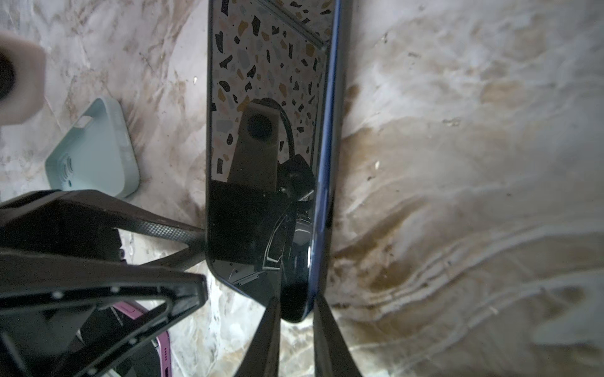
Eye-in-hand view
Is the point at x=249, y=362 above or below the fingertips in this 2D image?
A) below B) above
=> A
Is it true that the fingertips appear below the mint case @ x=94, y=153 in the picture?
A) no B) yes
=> B
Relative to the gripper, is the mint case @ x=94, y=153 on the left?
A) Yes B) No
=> A
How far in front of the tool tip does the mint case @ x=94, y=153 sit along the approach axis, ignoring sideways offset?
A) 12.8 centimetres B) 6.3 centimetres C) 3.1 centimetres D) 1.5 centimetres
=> A
